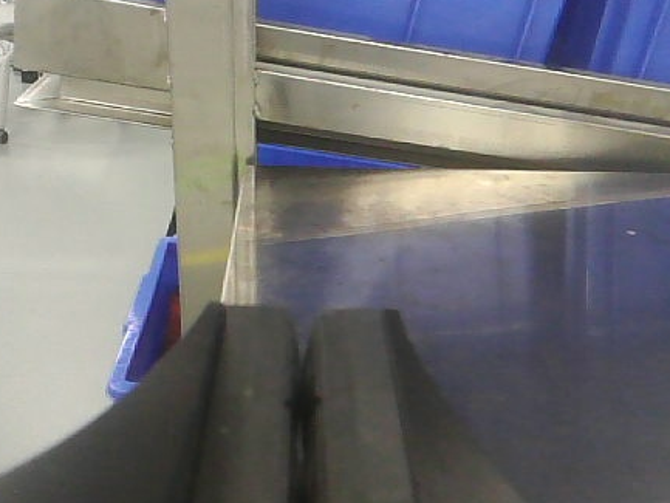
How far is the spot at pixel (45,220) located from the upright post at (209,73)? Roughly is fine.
Around 161 centimetres
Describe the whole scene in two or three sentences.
Two dark gripper fingers reach in from the bottom of the view, beside a smooth, shiny dark-blue surface with a metallic border. A metal frame with an upright post and horizontal rails stands beyond them, with large blue plastic containers behind the rails. On the left, a smaller blue bin sits partly hidden behind the post, above a pale grey floor.
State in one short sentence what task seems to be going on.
No clear task is visible, as the gripper's fingers are close together and don't appear to be holding anything.
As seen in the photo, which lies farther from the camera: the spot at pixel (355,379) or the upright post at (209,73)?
The upright post at (209,73)
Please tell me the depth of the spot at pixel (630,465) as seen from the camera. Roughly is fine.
Around 33 centimetres
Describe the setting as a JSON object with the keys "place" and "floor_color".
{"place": "industrial or warehouse-like work area", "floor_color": "light grey"}
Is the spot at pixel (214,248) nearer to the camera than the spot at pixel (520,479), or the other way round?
The spot at pixel (520,479)
